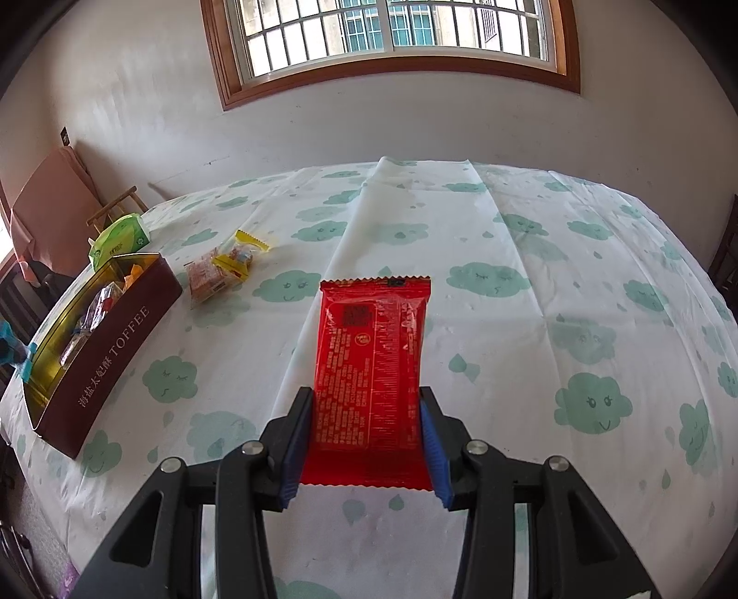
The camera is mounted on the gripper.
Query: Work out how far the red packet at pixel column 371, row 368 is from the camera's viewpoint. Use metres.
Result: The depth of the red packet at pixel column 371, row 368 is 0.118 m.
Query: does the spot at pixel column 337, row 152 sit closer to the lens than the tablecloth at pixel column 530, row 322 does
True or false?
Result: false
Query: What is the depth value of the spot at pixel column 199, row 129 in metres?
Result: The camera sees the spot at pixel column 199, row 129 at a depth of 1.019 m.
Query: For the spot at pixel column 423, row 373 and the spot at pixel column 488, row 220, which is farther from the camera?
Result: Of the spot at pixel column 423, row 373 and the spot at pixel column 488, row 220, the more distant from the viewpoint is the spot at pixel column 488, row 220.
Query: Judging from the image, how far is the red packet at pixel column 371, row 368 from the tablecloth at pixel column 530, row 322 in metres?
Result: As the crow flies, the red packet at pixel column 371, row 368 to the tablecloth at pixel column 530, row 322 is 0.134 m.
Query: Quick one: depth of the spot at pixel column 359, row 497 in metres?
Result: The camera is separated from the spot at pixel column 359, row 497 by 0.121 m.
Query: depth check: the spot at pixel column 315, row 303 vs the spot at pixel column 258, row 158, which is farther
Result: Checking the spot at pixel column 315, row 303 against the spot at pixel column 258, row 158, the farther from the camera turns out to be the spot at pixel column 258, row 158.
